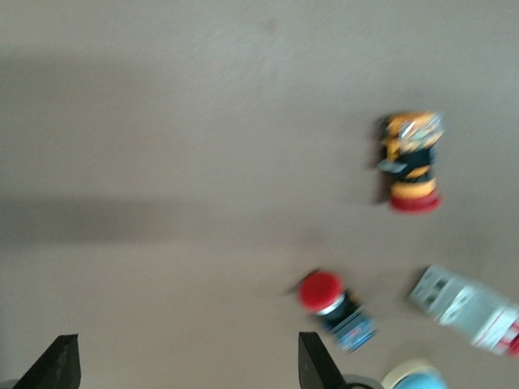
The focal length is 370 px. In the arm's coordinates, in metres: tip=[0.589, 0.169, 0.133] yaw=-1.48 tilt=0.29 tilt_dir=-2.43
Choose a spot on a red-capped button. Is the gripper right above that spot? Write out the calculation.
Red-capped button: at (332, 303)
Going straight down, the gripper lands at: (167, 220)
Error right in the picture ≈ 0.132 m
Error up in the picture ≈ -0.073 m
Picture right, in the arm's axes = (cos(yaw), sin(yaw)) = (cos(-1.48), sin(-1.48)) = (0.091, -0.996)
Picture up, in the arm's axes = (-sin(yaw), cos(yaw)) = (0.996, 0.091)
Move = error right * picture right + error up * picture up = 0.132 * (0.091, -0.996) + (-0.073) * (0.996, 0.091) = (-0.061, -0.138) m
Target = tip + move = (0.589, 0.169) + (-0.061, -0.138) = (0.528, 0.031) m
Distance to move = sqrt((-0.061)^2 + (-0.138)^2) = 0.151 m
Lined up (within 0.02 m)? 0.151 >= 0.02, so no
